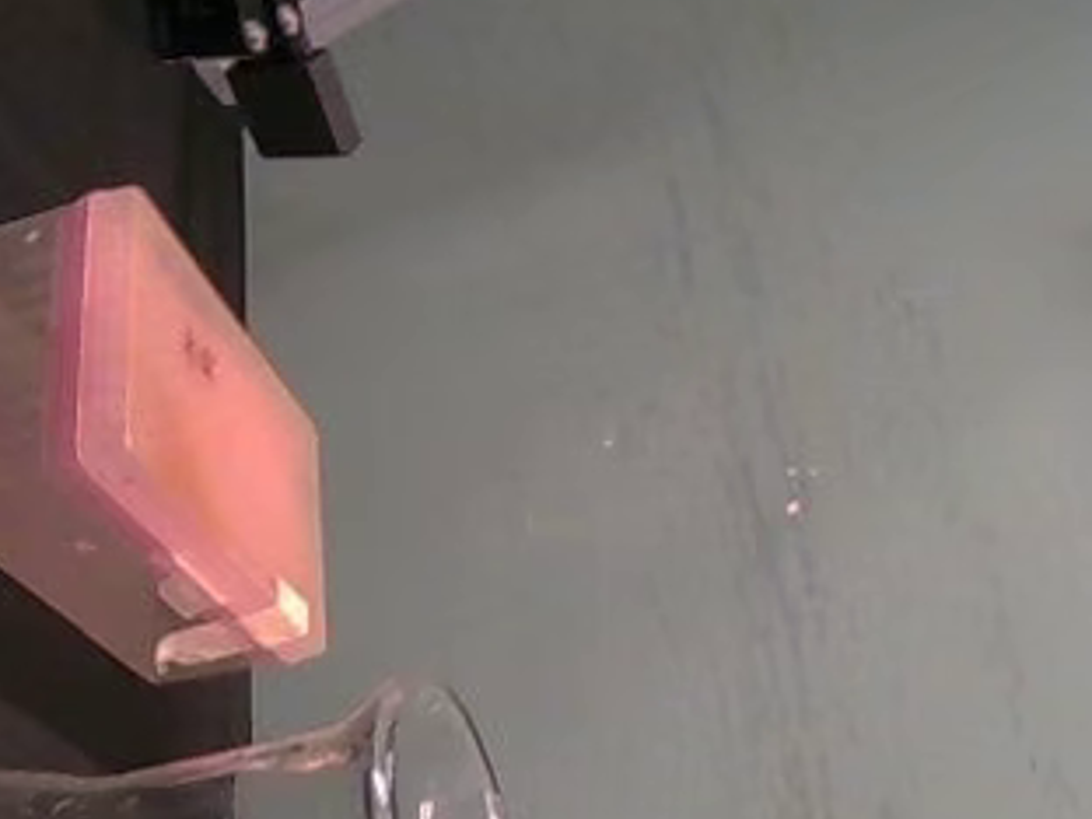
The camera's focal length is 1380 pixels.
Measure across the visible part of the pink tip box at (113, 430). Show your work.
Physical size ≈ 12.9 cm
Edges: (101, 192), (125, 663)
Size in the image = √((125 - 101)² + (663 - 192)²) = 472 px
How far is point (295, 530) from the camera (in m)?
0.405
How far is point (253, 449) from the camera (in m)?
0.388
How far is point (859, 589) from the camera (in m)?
0.852
